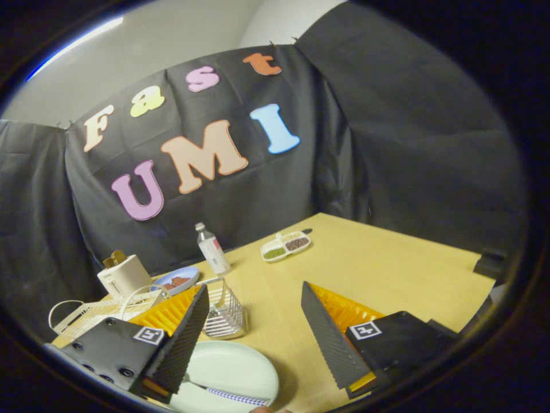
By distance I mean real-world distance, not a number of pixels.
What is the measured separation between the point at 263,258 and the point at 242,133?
658mm

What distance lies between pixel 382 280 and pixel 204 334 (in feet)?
1.103

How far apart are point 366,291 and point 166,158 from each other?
95.6cm

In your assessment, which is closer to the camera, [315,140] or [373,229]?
[373,229]

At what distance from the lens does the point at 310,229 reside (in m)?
0.630

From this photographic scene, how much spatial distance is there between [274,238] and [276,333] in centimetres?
45.1

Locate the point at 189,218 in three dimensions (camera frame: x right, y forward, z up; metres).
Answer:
(-0.404, 0.828, -0.062)

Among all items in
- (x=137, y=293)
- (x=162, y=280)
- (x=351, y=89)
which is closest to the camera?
(x=137, y=293)

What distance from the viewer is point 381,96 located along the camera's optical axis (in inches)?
22.60

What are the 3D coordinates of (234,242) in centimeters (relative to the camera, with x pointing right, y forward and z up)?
(-19.4, 86.6, -19.6)

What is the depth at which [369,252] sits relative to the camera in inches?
14.42

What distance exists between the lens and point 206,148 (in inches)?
31.61

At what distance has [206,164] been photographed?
31.89 inches

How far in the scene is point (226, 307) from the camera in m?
0.228

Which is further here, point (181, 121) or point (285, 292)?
point (181, 121)

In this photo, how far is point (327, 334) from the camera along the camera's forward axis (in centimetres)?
7.8

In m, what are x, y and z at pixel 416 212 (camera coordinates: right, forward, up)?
(0.614, 0.637, -0.021)

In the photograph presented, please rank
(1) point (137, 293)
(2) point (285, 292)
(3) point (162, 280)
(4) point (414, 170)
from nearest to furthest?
1. (2) point (285, 292)
2. (1) point (137, 293)
3. (3) point (162, 280)
4. (4) point (414, 170)

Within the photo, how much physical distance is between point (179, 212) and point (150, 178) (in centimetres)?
25.3

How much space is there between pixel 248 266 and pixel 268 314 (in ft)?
0.800

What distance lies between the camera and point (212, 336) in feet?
0.714

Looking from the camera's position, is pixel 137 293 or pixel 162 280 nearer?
pixel 137 293

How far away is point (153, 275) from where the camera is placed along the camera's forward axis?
0.795m
